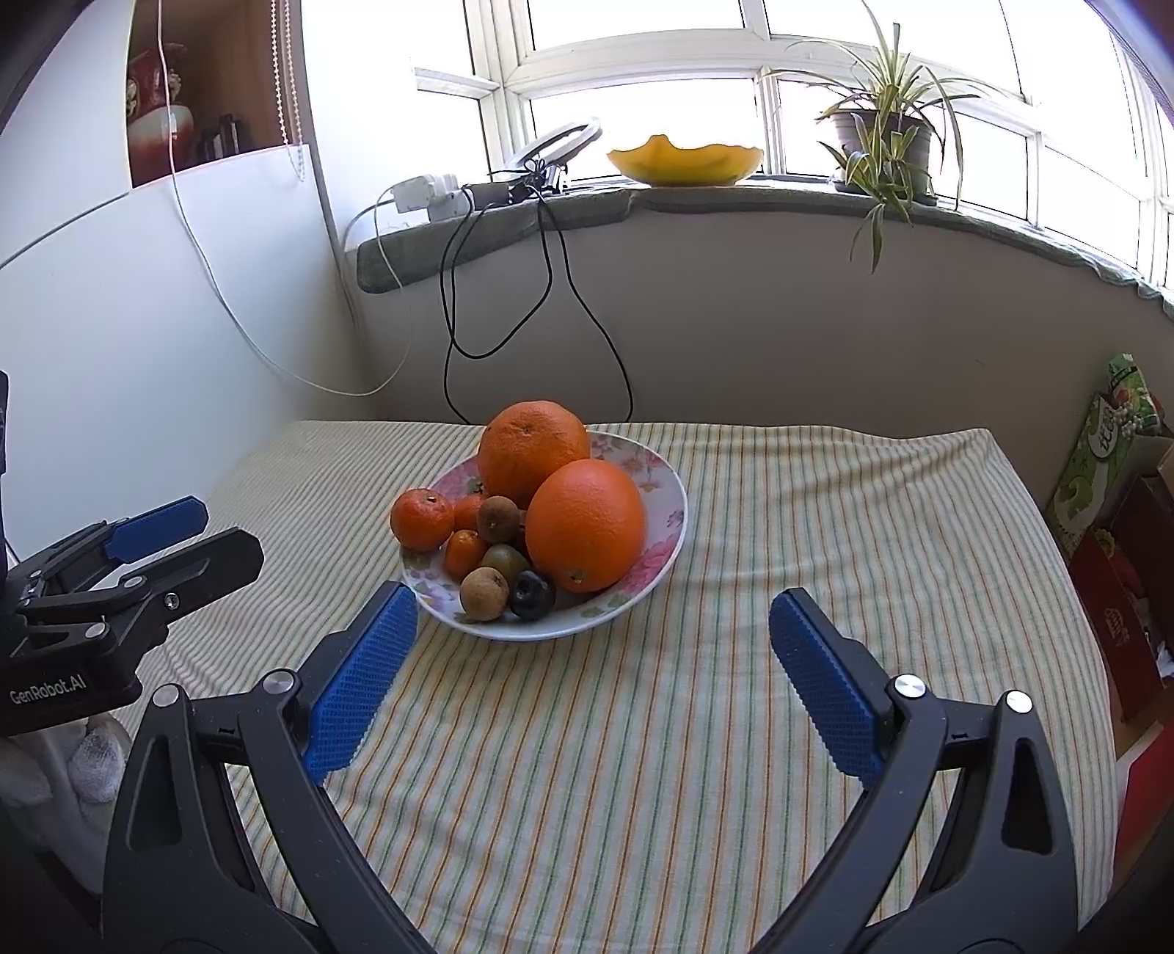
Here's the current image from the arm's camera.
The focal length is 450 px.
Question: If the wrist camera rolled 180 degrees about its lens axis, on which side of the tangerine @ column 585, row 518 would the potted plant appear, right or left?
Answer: Left

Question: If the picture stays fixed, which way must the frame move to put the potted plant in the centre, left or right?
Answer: Right

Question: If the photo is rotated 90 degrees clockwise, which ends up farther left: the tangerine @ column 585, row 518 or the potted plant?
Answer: The tangerine

